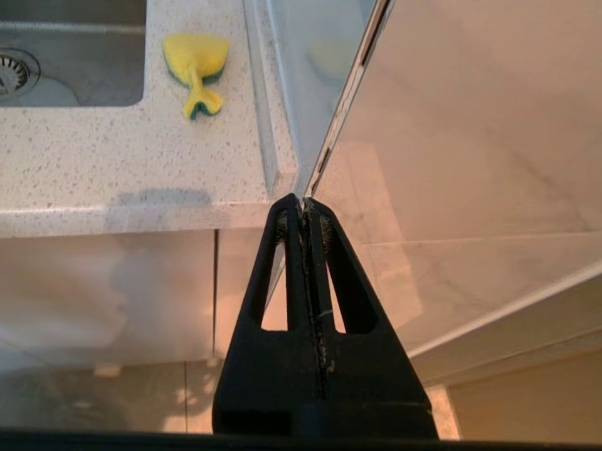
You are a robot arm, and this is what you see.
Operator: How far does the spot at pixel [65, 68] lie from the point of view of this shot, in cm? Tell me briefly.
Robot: 63.7 centimeters or so.
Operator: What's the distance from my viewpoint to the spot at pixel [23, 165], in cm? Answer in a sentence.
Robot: I'd estimate 27.7 centimeters.
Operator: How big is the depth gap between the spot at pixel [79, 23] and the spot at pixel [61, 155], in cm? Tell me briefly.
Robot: Just about 38.4 centimeters.
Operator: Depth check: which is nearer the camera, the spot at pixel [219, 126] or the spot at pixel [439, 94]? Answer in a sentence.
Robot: The spot at pixel [439, 94] is nearer.
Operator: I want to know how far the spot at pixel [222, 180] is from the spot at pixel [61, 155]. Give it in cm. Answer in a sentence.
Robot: The distance is about 12.3 centimeters.
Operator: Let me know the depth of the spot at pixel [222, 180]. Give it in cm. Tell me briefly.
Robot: Close to 29.8 centimeters.
